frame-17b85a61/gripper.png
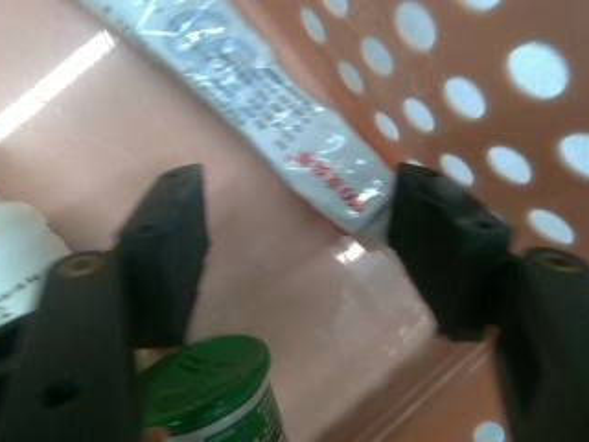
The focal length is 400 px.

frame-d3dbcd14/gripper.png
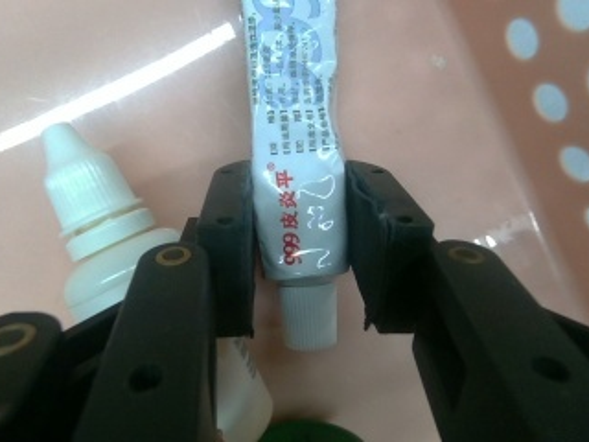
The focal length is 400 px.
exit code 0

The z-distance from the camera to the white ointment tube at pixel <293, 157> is 3.5 inches.
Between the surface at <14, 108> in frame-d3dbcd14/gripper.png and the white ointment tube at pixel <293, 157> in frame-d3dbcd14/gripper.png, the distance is 3.0 inches.
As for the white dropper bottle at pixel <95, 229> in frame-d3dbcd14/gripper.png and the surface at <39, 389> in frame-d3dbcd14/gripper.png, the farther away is the white dropper bottle at pixel <95, 229> in frame-d3dbcd14/gripper.png.
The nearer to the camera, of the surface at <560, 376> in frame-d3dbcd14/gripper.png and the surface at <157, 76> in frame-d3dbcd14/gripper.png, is the surface at <560, 376> in frame-d3dbcd14/gripper.png.
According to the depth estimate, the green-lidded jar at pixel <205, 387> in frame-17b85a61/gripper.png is 3.4 inches from the camera.
